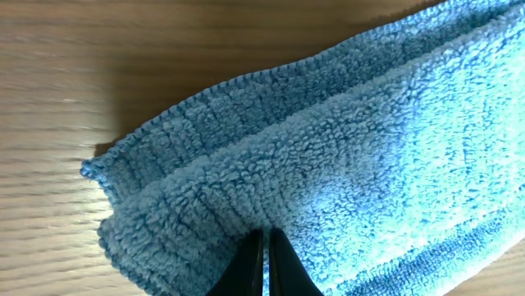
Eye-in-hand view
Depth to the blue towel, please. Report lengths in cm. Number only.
9.9
